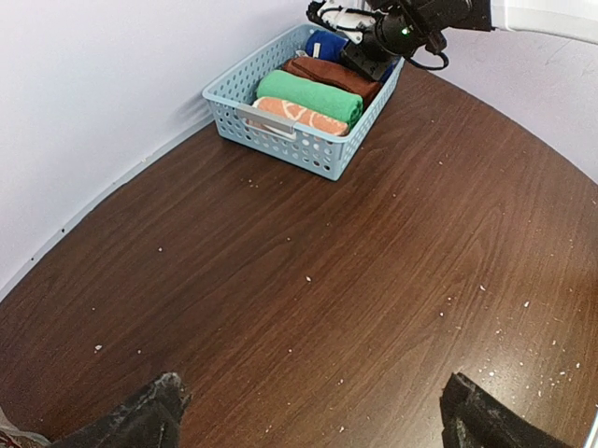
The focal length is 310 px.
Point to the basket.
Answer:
(299,149)

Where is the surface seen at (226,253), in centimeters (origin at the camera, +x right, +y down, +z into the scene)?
(-9.0, 2.2, 34.5)

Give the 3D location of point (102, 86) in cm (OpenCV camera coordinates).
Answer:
(-25.9, -18.7, 31.0)

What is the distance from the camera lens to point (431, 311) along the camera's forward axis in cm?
31.5

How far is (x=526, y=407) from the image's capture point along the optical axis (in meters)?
0.25

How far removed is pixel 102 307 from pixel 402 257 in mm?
353

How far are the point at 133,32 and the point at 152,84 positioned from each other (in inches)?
3.34

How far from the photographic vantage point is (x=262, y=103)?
0.38m

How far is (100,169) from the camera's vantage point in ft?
1.24

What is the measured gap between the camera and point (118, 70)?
1.035ft

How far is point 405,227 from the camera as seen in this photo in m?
0.37

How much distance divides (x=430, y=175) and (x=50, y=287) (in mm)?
538

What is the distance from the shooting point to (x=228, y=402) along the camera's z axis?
263 millimetres

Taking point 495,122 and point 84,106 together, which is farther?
point 495,122

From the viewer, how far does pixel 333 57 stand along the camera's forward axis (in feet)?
1.52

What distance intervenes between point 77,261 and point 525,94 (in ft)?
2.66

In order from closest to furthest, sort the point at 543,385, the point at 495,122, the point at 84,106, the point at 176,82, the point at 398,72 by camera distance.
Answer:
the point at 543,385 → the point at 84,106 → the point at 176,82 → the point at 398,72 → the point at 495,122

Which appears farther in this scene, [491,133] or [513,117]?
[513,117]
